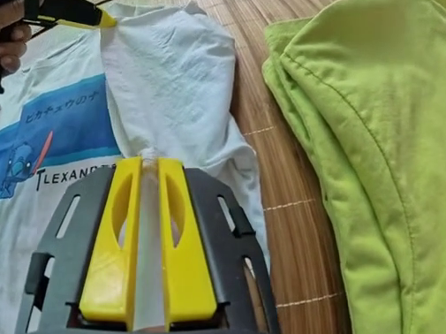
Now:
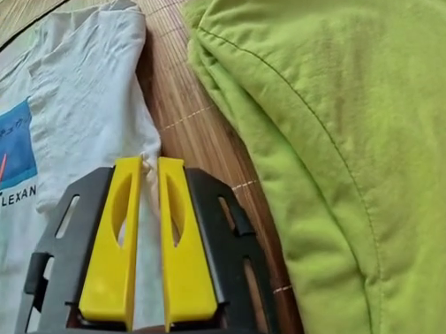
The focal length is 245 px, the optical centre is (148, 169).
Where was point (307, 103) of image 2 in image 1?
[377, 142]
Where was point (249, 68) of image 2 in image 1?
[332, 102]
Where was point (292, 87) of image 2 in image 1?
[366, 126]
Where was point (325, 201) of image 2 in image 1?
[379, 223]
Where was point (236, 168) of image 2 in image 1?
[299, 185]
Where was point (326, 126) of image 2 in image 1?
[389, 163]
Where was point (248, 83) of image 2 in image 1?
[330, 114]
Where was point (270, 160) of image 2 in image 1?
[340, 183]
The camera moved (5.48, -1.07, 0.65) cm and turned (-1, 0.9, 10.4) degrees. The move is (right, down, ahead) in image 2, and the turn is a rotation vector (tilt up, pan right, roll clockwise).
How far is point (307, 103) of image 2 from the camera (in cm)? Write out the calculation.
Match in image 1: (377, 142)
Lens distortion: too large to triangulate
Depth by eye ≈ 11.2 cm
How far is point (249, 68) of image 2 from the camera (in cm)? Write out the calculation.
Match in image 1: (332, 102)
Lens distortion: too large to triangulate
Depth by eye ≈ 13.6 cm
